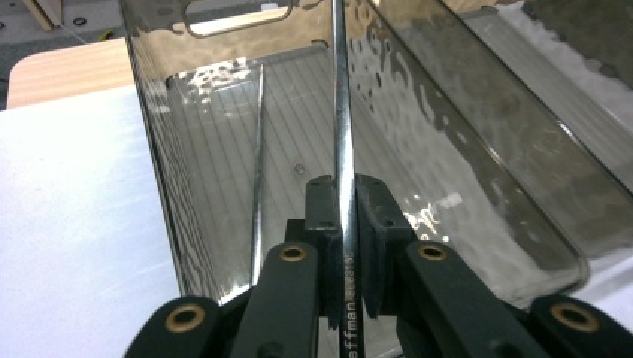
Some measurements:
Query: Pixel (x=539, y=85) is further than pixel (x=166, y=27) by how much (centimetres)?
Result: 4.5
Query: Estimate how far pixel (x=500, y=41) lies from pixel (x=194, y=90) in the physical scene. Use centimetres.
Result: 30.0
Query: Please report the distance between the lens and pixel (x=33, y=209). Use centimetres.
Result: 21.1
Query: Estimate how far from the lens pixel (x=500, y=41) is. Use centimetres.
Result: 32.4
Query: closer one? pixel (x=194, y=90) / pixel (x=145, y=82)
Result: pixel (x=145, y=82)
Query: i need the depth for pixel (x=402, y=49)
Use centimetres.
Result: 19.9
